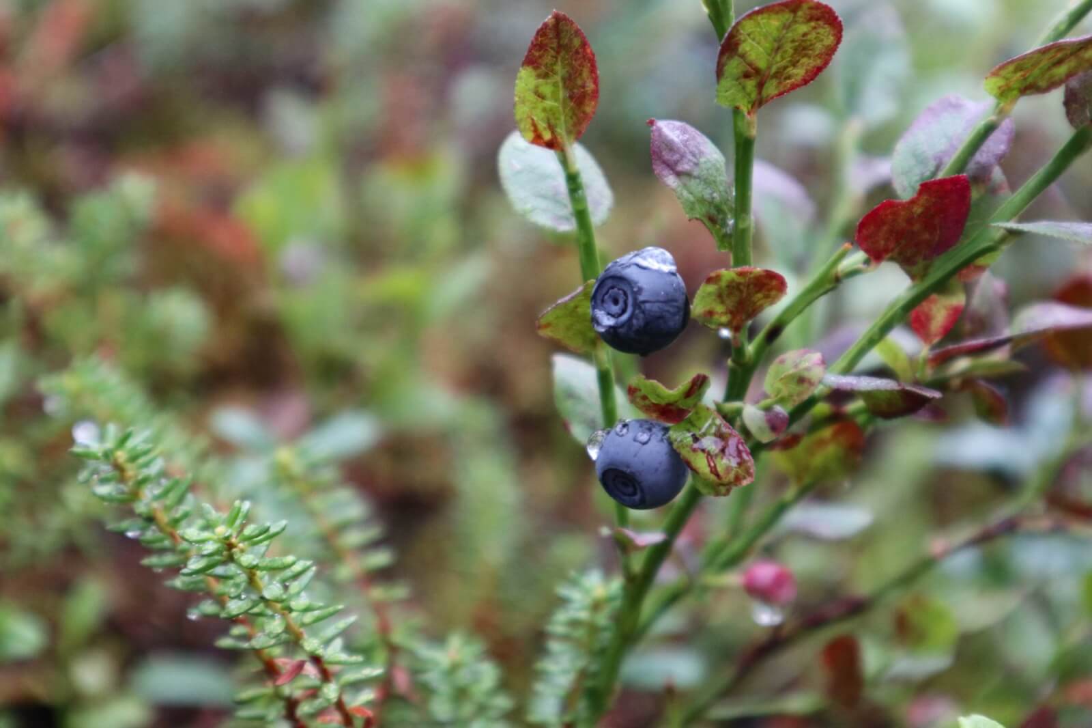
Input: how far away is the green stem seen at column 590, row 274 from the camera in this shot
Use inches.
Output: 4.0in
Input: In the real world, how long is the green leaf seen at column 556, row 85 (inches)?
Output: 0.4in
